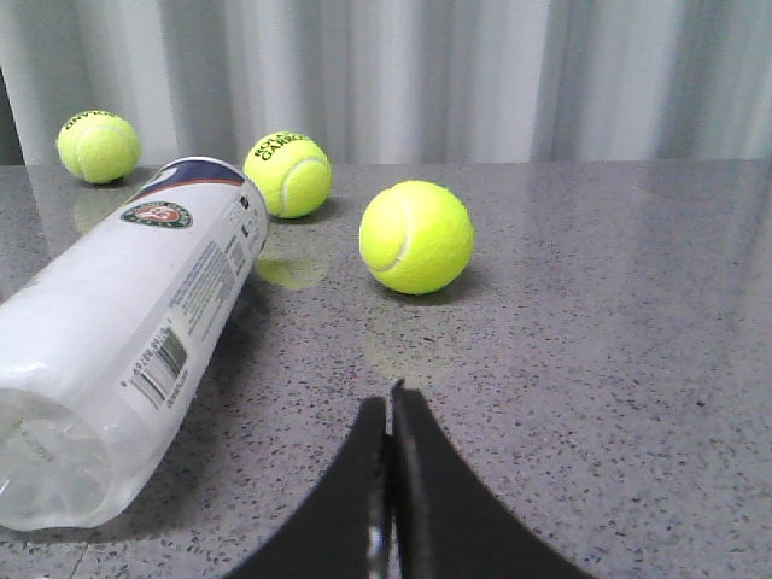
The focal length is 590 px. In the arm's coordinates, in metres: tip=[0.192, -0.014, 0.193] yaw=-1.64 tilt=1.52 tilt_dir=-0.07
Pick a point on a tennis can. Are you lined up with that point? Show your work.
Tennis can: pixel (127, 332)
Where the gripper would land if it went straight down: below the image
Error right in the image ≈ -0.088 m
Error up in the image ≈ 0.077 m
Image right, in the arm's axes = (cos(yaw), sin(yaw)) = (cos(-1.64), sin(-1.64)) = (-0.069, -0.998)
Image up, in the arm's axes = (-sin(yaw), cos(yaw)) = (0.998, -0.069)
Move = error right × image right + error up × image up = -0.088 × (-0.069, -0.998) + 0.077 × (0.998, -0.069) = (0.083, 0.083) m
Goal = tip + move = (0.192, -0.014) + (0.083, 0.083) = (0.275, 0.069) m
Length of the move = √(0.083² + 0.083²) = 0.117 m
Lined up (within 0.02 m)? 0.117 ≥ 0.02, so no
